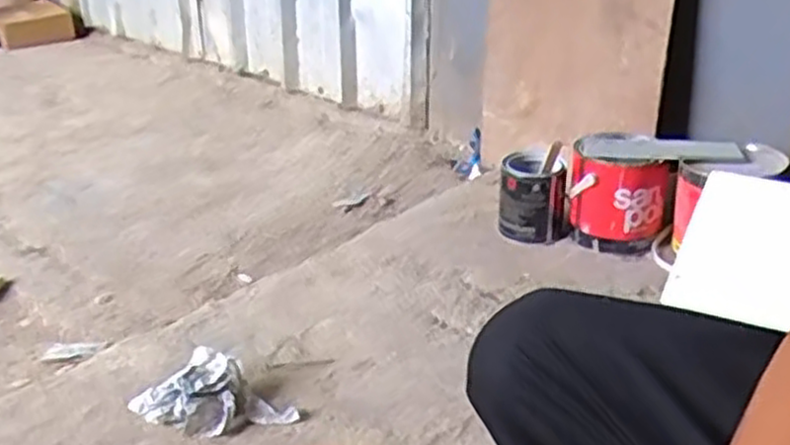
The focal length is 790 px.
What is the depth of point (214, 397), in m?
0.87
